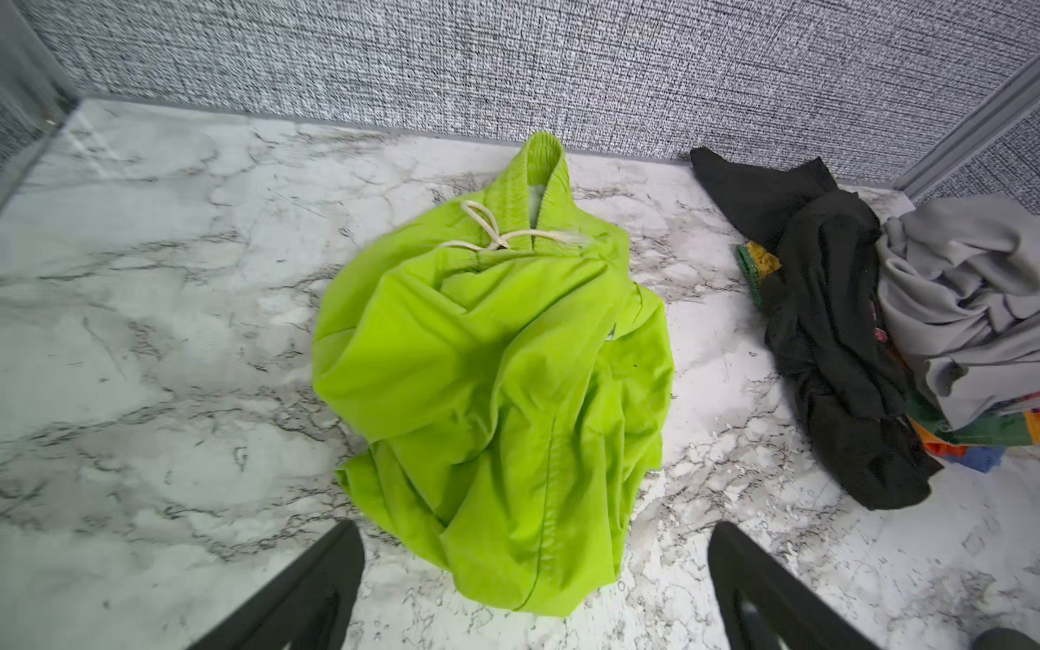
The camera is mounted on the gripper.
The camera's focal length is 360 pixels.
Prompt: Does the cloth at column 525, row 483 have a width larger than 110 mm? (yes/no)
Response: Yes.

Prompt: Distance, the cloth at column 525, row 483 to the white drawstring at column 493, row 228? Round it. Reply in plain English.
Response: The cloth at column 525, row 483 and the white drawstring at column 493, row 228 are 20 cm apart.

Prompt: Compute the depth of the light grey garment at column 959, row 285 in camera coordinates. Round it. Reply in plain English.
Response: From the viewpoint of this photo, the light grey garment at column 959, row 285 is 33 cm away.

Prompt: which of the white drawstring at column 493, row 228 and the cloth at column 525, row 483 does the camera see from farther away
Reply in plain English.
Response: As for the white drawstring at column 493, row 228 and the cloth at column 525, row 483, the farther away is the white drawstring.

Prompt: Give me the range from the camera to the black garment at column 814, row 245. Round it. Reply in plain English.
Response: The black garment at column 814, row 245 is at a depth of 37 cm.

